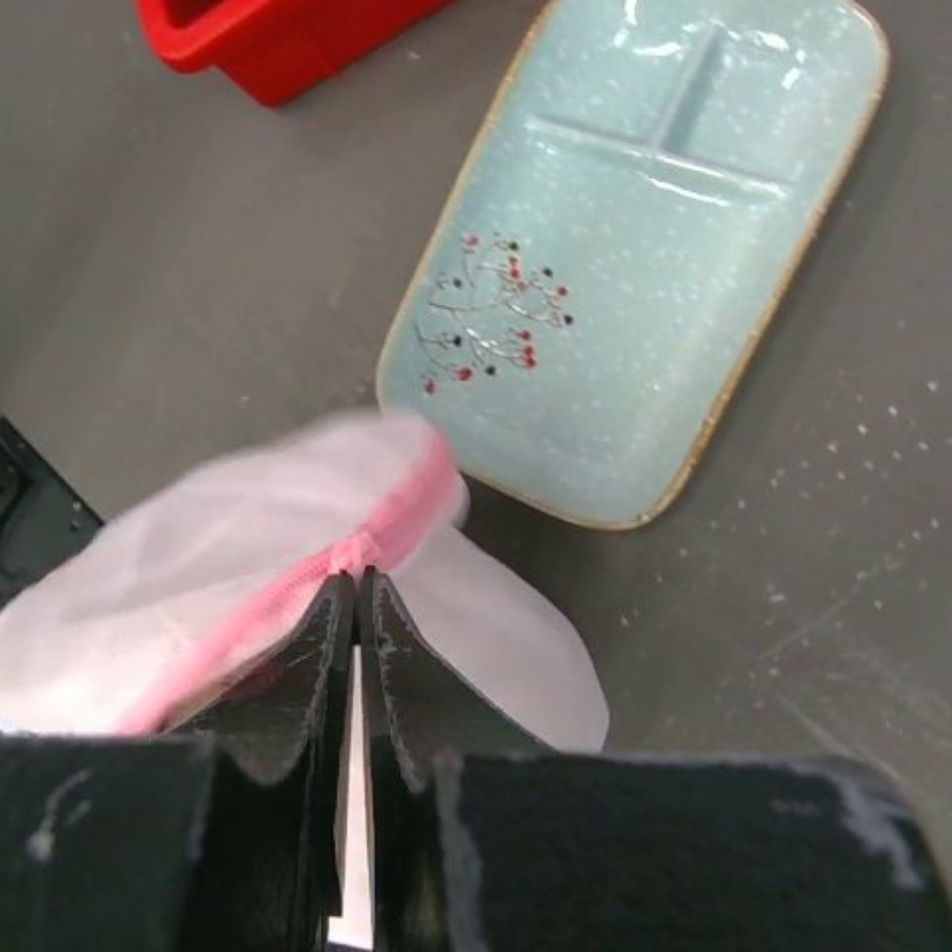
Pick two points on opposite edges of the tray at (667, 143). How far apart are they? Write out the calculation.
Actual size: about 13.7 cm
Opposite edges: (474, 145), (779, 298)
Apparent size = sqrt((779 - 474)^2 + (298 - 145)^2) = 341 px
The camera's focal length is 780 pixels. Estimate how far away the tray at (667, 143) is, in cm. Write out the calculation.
Depth = focal length * actual size / apparent size = 780 * 13.7 / 341 = 31.3 cm
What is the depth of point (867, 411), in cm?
28.7
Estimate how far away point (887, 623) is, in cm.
27.9
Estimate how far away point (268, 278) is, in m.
0.393
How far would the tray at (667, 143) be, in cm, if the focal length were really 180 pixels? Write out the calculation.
Depth = focal length * actual size / apparent size = 180 * 13.7 / 341 = 7.2 cm
